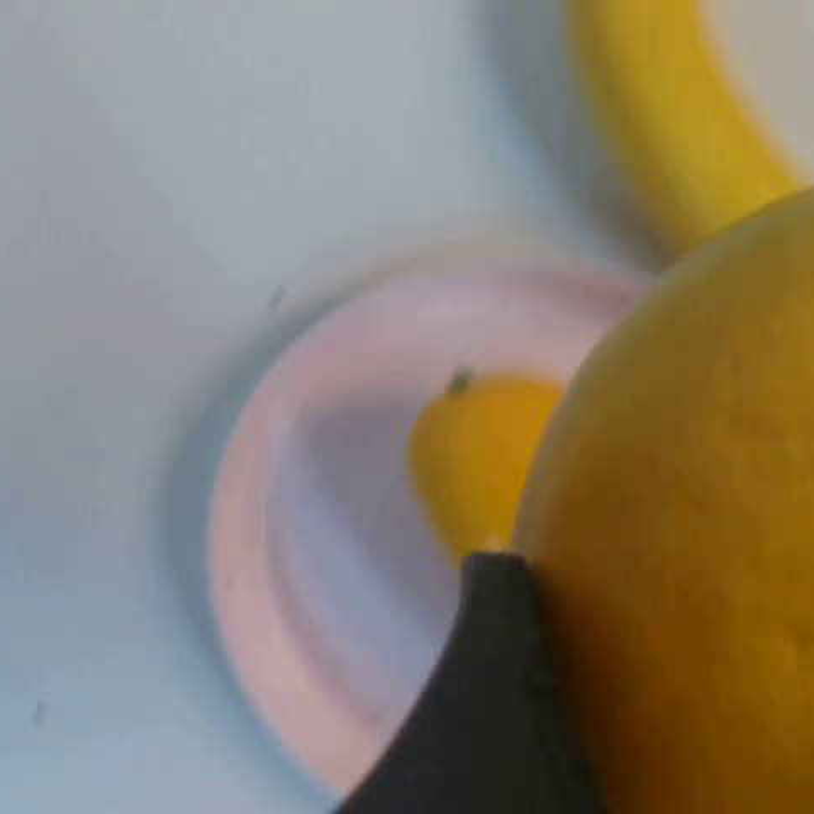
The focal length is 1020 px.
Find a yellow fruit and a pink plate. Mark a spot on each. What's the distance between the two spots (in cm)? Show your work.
Yellow fruit: pixel (475, 436), depth: about 28.7 cm
Pink plate: pixel (333, 575), depth: about 31.5 cm
Difference across the image: about 6.0 cm
Depth difference = 31.5 - 28.7 = 2.8 cm
Straight-line distance = sqrt(difference across the image^2 + depth difference^2) = sqrt(6.0^2 + 2.8^2) = 6.6 cm
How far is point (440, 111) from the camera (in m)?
0.298
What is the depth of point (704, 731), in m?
0.086
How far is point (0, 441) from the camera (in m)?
0.336
